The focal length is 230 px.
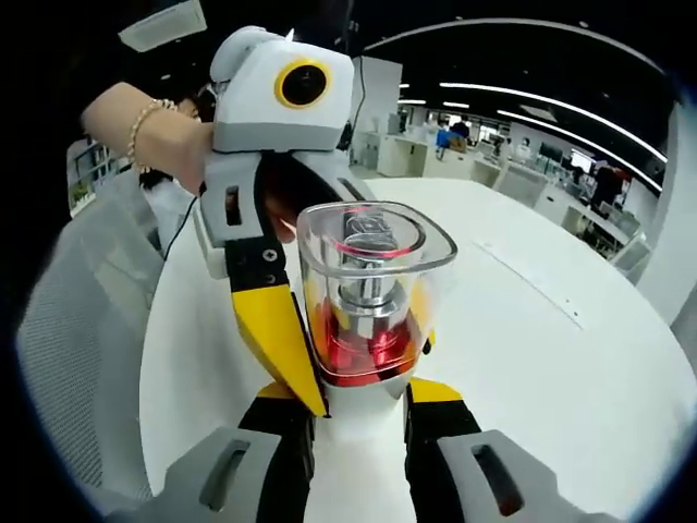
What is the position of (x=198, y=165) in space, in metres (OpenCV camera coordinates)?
(-0.106, -0.069, 0.109)

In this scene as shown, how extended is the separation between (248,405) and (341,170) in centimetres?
19.7

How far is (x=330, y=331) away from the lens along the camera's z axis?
64mm

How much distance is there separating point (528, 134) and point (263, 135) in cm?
631.8

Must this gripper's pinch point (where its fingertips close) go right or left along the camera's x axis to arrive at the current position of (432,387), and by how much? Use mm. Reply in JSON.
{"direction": "right", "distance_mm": 21}

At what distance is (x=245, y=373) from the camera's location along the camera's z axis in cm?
18.0

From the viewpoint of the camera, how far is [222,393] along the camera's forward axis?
0.518 feet

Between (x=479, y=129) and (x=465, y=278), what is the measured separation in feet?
19.729

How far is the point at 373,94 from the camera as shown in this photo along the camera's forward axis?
3.688 m

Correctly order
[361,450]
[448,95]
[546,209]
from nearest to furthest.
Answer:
[361,450] < [546,209] < [448,95]

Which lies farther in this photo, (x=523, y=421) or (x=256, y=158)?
(x=523, y=421)

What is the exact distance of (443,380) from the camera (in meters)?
0.191

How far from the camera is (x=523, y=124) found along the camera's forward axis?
3745 millimetres

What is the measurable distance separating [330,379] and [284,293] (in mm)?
34

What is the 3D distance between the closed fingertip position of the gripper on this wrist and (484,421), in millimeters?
129

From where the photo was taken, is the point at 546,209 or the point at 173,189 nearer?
the point at 173,189

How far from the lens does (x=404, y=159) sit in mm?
3538

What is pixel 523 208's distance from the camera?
73.3cm

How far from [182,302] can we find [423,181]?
0.823 m

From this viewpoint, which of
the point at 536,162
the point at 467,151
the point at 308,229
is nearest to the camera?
the point at 308,229

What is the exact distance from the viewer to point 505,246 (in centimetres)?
42.9

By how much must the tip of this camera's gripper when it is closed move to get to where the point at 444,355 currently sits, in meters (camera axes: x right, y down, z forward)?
(0.074, 0.031, 0.087)

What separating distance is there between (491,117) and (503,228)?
5.921 metres

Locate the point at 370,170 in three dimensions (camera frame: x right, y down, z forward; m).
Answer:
(0.156, -1.864, 3.957)

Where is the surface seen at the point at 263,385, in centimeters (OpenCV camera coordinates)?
(-8.9, 10.2, 17.4)

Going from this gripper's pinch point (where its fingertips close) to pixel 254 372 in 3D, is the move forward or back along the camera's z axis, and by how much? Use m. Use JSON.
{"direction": "forward", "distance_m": 0.056}

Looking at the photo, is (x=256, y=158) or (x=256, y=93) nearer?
(x=256, y=93)
